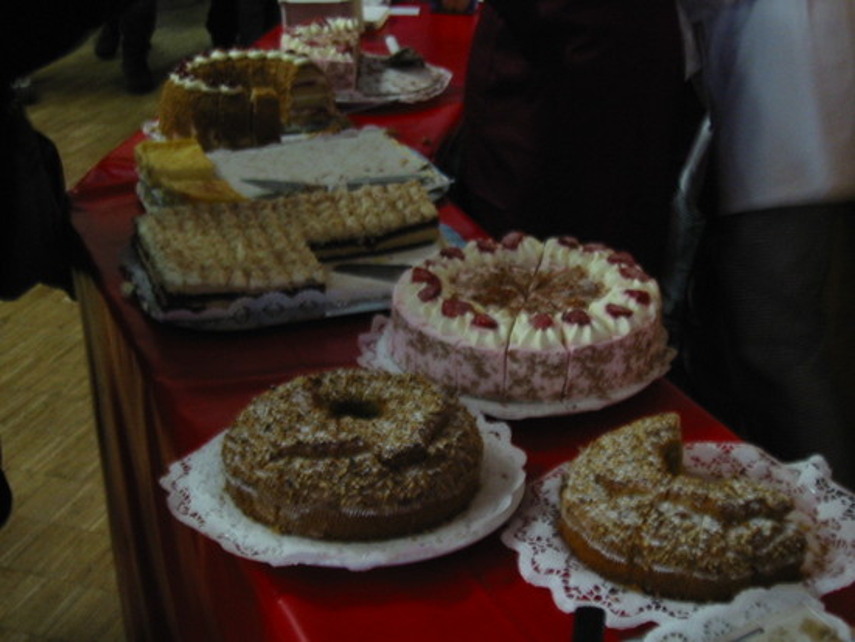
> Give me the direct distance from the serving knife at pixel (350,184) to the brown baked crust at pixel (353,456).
Approximately 2.6 ft.
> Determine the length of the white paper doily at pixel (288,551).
Approximately 1.0 ft.
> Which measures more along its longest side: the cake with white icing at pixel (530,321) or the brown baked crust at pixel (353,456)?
The cake with white icing.
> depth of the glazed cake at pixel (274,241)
Approximately 6.3 ft.
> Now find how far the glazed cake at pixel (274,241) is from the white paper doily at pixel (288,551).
Approximately 2.0 ft.
